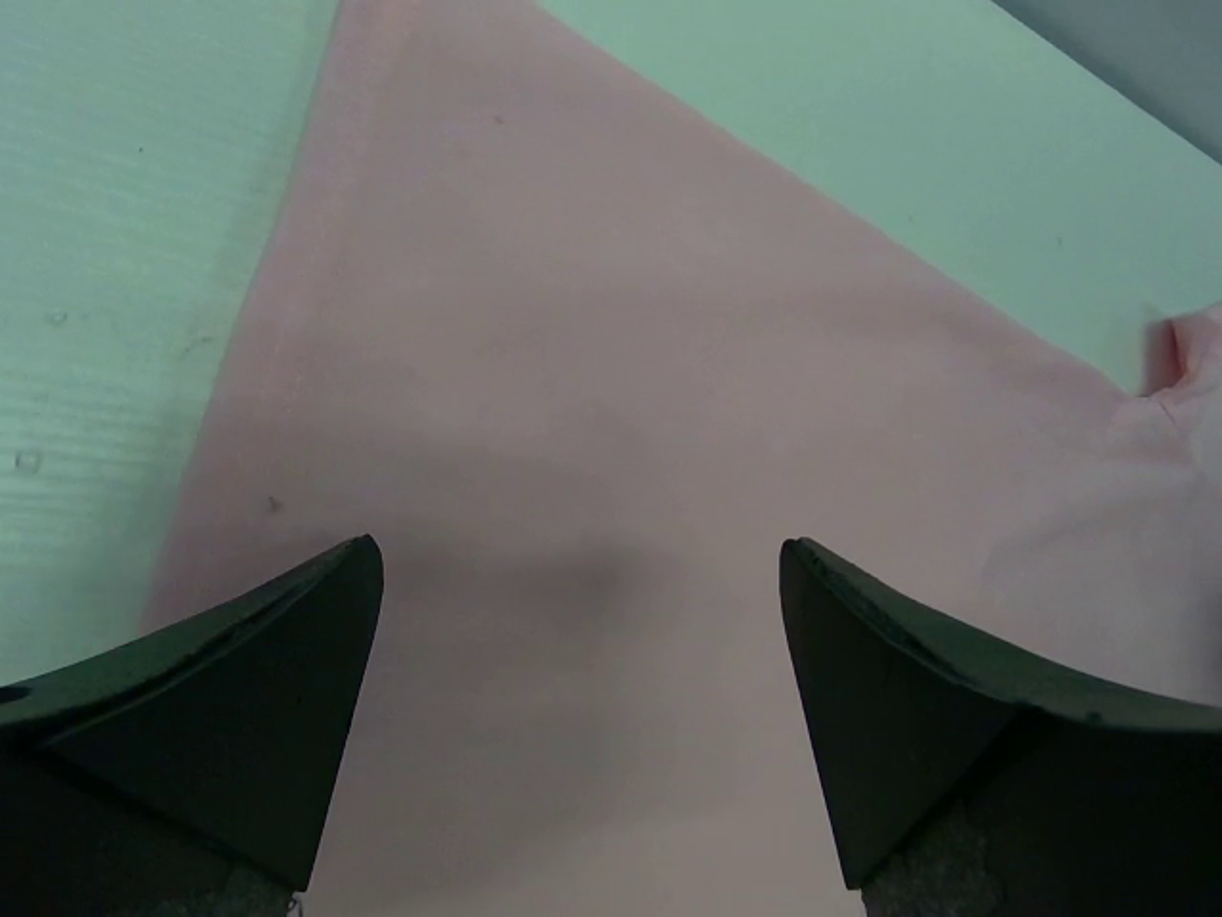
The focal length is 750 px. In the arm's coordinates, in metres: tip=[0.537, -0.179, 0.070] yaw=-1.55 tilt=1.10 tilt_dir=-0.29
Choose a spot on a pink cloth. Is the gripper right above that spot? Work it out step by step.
Pink cloth: pixel (562, 348)
Spot straight below the gripper: (491, 554)
Error right in the picture ~ 0.018 m
Error up in the picture ~ 0.056 m
Picture right, in the arm's axes = (cos(yaw), sin(yaw)) = (cos(-1.55), sin(-1.55)) = (0.021, -1.000)
Picture up, in the arm's axes = (-sin(yaw), cos(yaw)) = (1.000, 0.021)
Move = error right * picture right + error up * picture up = 0.018 * (0.021, -1.000) + 0.056 * (1.000, 0.021) = (0.056, -0.017) m
New position = tip + move = (0.537, -0.179) + (0.056, -0.017) = (0.593, -0.196) m
Length of the move = sqrt(0.056**2 + (-0.017)**2) = 0.059 m
Lined up (within 0.02 m)? 0.059 >= 0.02, so no
